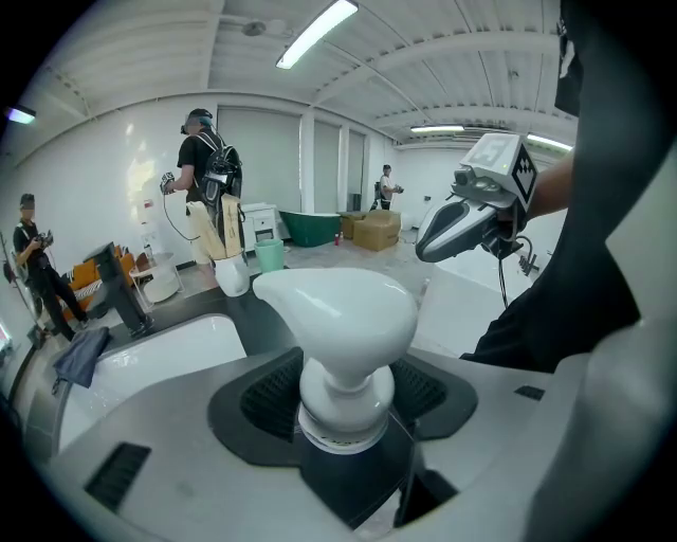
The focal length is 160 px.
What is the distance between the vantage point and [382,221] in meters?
2.76

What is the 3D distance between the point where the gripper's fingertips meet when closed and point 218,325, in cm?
27.6

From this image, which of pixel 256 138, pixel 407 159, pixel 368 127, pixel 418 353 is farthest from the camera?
pixel 407 159

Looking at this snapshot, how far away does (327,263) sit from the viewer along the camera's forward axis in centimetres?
228.6

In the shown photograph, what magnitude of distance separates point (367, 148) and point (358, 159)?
0.37m

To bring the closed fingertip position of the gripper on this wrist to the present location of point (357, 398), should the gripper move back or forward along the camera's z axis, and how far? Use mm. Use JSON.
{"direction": "back", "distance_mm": 45}

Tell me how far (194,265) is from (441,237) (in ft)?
10.36

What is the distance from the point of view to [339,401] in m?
0.07

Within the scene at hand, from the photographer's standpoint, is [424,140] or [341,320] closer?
[341,320]

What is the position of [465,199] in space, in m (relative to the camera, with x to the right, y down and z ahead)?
(0.165, -0.093, 0.169)

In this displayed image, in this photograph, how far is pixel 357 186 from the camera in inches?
144.83

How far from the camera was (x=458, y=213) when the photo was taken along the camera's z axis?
0.599 ft

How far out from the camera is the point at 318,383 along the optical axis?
0.07 metres

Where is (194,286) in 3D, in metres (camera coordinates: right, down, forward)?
(-1.860, 0.211, 1.604)

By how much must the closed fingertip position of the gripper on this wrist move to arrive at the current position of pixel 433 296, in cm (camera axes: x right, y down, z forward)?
(63.2, 13.5, 90.0)

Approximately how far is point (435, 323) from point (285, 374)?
49.26 inches

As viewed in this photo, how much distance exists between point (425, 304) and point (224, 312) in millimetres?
1167

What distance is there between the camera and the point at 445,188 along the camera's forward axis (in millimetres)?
3316

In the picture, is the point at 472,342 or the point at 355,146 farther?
the point at 355,146

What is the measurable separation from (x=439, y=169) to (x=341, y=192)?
8.489 ft

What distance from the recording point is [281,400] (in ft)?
0.21

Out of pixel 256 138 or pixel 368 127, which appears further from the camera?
pixel 368 127

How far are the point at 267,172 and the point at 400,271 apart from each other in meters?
2.78

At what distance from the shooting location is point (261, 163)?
2312 mm

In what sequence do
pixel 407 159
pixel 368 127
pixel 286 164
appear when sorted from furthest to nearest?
pixel 407 159 → pixel 368 127 → pixel 286 164

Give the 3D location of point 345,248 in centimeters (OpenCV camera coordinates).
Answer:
(8.4, -39.0, 286.3)

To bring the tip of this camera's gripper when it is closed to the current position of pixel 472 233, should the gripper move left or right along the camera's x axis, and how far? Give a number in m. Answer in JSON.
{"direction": "right", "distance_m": 0.141}
